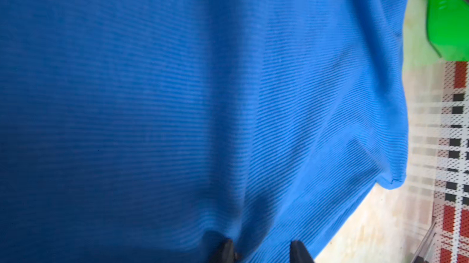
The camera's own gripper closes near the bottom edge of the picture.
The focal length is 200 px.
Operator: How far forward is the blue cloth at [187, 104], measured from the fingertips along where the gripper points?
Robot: Estimated 0.9 cm.
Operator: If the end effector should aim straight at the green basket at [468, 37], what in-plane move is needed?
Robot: Shift 32.6 cm to the right and 8.0 cm up.
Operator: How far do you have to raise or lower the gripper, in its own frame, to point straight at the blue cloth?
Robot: A correction of 6.5 cm up.
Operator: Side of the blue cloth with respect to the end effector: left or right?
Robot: Left, no doubt.
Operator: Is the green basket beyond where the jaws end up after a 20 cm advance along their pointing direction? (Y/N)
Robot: Y.
